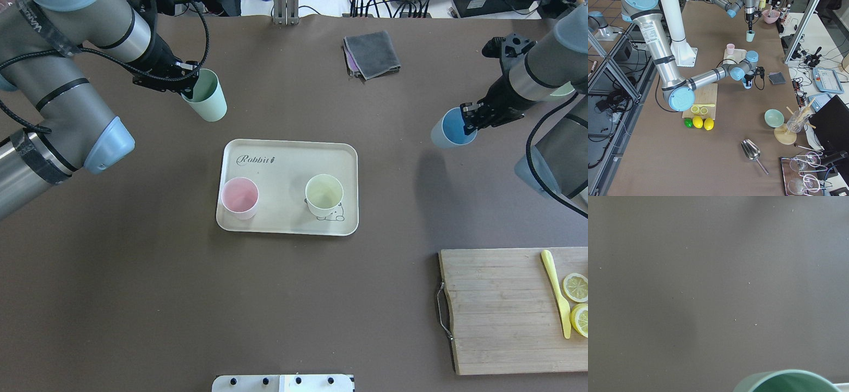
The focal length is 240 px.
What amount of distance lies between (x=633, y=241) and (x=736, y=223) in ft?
0.509

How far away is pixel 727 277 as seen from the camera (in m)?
0.345

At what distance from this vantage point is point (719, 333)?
0.327 metres

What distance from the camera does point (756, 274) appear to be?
0.357m

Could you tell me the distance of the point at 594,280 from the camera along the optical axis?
30.1 cm

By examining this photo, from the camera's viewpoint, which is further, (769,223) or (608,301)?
(769,223)

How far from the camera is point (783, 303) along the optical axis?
359mm

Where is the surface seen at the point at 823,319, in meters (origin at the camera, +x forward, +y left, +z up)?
(0.370, -0.164, -0.039)

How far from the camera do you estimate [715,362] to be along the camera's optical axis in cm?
31.8

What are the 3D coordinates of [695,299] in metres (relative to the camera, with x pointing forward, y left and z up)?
(0.328, 0.032, -0.008)

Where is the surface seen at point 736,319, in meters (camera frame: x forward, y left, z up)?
(0.337, -0.026, -0.037)

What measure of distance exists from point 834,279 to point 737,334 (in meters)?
0.191

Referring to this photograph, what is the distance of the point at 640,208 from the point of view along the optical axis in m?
0.333

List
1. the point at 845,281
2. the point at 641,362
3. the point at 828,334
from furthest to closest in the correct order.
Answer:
1. the point at 845,281
2. the point at 828,334
3. the point at 641,362

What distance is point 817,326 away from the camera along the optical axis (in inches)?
14.38

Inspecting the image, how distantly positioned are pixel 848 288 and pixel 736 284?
0.635 feet

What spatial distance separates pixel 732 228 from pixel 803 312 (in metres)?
0.167

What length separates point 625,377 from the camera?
28.8 centimetres

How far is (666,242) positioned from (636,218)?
0.052 meters

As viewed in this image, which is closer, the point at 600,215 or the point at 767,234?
the point at 600,215

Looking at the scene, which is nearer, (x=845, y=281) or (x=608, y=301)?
(x=608, y=301)

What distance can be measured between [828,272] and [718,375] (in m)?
0.241

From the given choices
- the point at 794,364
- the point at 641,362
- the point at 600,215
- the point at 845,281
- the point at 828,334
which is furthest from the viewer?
the point at 845,281
